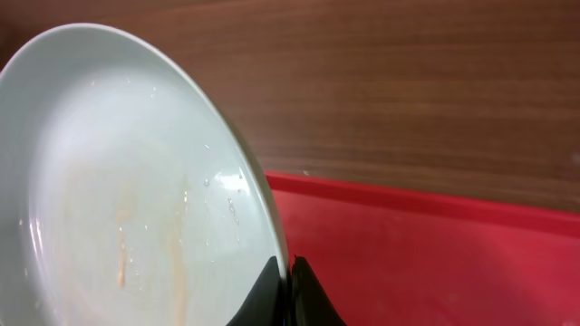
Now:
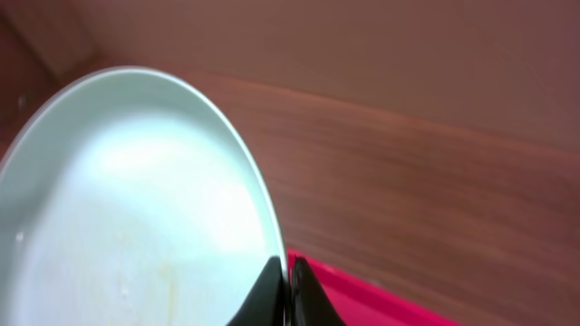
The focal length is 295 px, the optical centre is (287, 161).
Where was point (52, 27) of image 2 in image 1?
out of view
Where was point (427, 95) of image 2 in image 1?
out of view
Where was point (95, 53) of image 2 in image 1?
[13, 37]
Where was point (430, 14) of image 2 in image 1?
out of view
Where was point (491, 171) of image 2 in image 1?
[416, 27]
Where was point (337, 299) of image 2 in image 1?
[277, 198]
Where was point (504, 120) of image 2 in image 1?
out of view
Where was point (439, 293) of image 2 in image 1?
[368, 166]
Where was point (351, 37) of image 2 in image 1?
out of view
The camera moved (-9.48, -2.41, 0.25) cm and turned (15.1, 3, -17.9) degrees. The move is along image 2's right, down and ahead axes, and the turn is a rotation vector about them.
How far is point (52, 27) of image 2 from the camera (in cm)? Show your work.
Match in image 1: out of view, so can't triangulate
Depth: about 57.5 cm
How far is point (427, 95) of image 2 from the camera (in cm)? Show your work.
Match in image 1: out of view, so can't triangulate
Depth: about 38.6 cm
